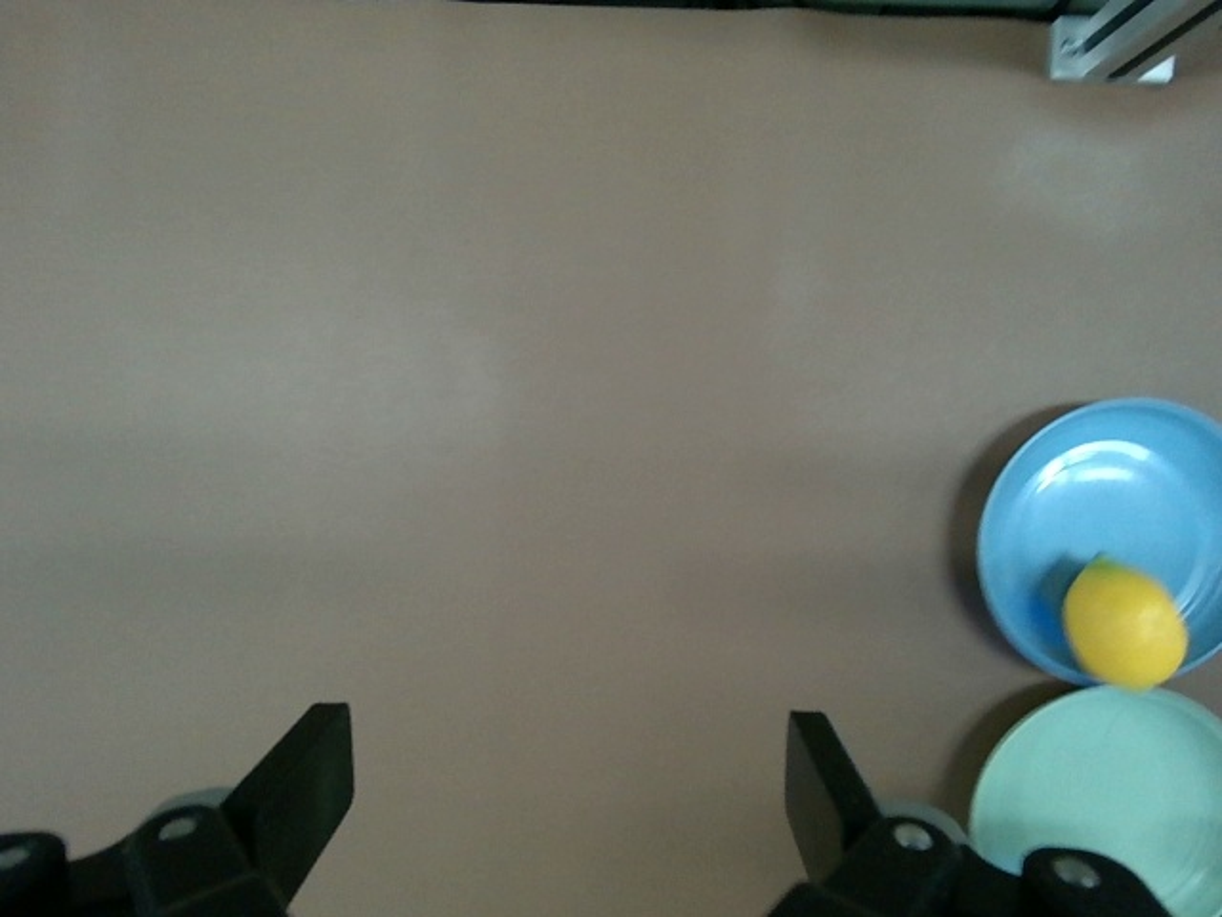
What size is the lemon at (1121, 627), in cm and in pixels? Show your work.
Real span ≈ 7.2 cm
Edges: (1083, 666), (1163, 587)
Span in the image = √((1163 − 1083)² + (666 − 587)²) = 112 px
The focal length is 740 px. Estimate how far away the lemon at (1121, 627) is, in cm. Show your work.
Depth = focal length × real span ÷ span in the image = 740 × 7.2 ÷ 112 = 47.6 cm
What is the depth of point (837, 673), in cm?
53.6
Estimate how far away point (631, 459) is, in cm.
52.8
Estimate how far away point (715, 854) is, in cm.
54.7
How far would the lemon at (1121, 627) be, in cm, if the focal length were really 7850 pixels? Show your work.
Depth = focal length × real span ÷ span in the image = 7850 × 7.2 ÷ 112 = 504.6 cm
